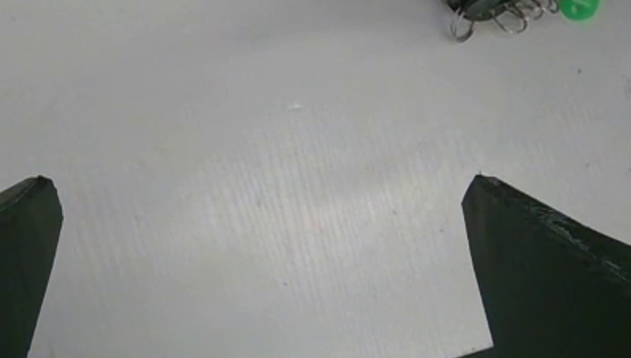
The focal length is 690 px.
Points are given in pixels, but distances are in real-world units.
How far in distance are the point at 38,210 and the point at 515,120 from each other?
0.32m

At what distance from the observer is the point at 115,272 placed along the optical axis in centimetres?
35.3

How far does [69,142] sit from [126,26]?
70 mm

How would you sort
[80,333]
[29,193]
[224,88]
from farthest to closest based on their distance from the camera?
[224,88]
[80,333]
[29,193]

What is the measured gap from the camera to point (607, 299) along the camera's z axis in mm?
93

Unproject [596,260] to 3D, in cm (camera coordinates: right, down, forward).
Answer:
(3.9, 1.1, 10.0)

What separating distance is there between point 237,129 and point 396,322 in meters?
0.13

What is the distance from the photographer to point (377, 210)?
0.38 metres

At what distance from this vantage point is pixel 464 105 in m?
0.40

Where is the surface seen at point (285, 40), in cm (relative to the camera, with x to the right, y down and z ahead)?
(-1.7, -7.7, 38.0)

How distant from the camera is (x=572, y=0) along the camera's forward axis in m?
0.41

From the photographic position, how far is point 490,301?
141 mm

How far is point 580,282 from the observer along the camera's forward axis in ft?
0.33

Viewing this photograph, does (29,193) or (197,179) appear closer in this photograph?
(29,193)

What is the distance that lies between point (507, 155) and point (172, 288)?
20.0cm

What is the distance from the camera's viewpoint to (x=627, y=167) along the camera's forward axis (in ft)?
1.36

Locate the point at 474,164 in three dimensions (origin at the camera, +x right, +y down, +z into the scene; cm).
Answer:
(8.9, -0.9, 39.6)

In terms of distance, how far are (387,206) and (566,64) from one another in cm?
14.1

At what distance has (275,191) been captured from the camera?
37.2 centimetres

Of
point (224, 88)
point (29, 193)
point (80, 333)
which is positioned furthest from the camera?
point (224, 88)

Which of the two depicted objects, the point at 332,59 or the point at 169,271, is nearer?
the point at 169,271

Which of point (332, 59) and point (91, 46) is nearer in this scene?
point (91, 46)
